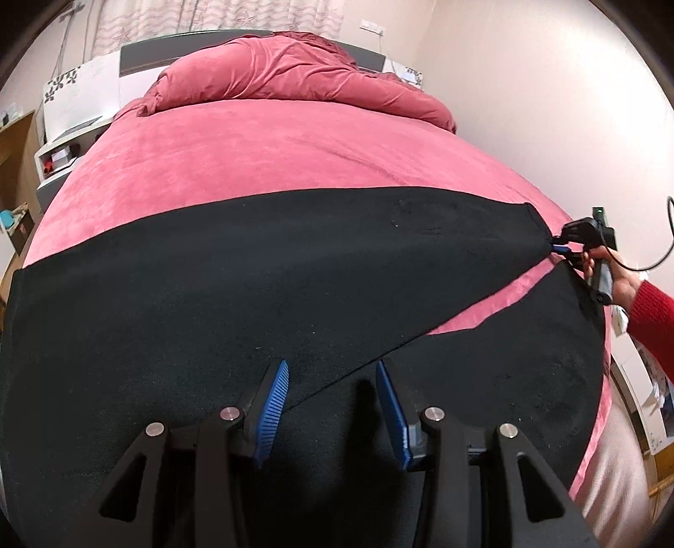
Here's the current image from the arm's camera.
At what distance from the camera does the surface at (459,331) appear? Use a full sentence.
The camera sees the surface at (459,331) at a depth of 18.2 cm.
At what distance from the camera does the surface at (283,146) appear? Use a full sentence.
The camera sees the surface at (283,146) at a depth of 37.3 cm.
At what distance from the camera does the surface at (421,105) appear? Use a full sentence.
The camera sees the surface at (421,105) at a depth of 102.5 cm.
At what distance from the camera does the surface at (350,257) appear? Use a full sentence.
The camera sees the surface at (350,257) at a depth of 19.5 cm.
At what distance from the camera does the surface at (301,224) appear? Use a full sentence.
The camera sees the surface at (301,224) at a depth of 21.5 cm.
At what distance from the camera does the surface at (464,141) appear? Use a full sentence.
The camera sees the surface at (464,141) at a depth of 104.1 cm.
